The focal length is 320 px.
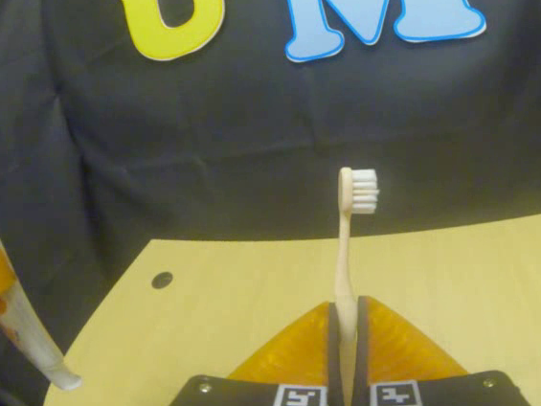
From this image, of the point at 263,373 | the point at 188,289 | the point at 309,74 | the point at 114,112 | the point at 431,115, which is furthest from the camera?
the point at 114,112

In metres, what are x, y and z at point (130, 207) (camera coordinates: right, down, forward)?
(-0.459, 0.026, 0.929)

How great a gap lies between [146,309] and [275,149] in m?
0.46

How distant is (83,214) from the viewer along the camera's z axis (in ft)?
3.27

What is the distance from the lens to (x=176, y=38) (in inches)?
22.81

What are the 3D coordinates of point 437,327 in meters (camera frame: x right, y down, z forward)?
(0.212, 0.203, 0.344)

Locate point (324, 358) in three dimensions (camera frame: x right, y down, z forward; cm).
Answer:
(1.5, 6.4, 9.7)

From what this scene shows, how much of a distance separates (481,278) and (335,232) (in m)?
0.34

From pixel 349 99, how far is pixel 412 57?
14.0 cm

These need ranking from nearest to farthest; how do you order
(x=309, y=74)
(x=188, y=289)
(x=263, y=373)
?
1. (x=263, y=373)
2. (x=309, y=74)
3. (x=188, y=289)

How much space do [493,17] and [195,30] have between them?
581 millimetres

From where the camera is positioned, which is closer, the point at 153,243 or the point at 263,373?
the point at 263,373

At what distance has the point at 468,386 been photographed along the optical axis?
2.33 inches

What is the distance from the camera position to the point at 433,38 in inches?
14.74

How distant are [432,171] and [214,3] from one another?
1.932 feet

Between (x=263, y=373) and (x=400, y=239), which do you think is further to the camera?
(x=400, y=239)

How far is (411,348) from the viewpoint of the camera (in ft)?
0.31

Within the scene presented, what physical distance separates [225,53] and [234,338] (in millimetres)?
593

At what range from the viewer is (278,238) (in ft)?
2.47

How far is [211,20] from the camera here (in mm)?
529

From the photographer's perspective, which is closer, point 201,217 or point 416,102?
point 416,102

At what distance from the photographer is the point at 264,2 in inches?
18.38

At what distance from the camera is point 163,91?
2.163 feet
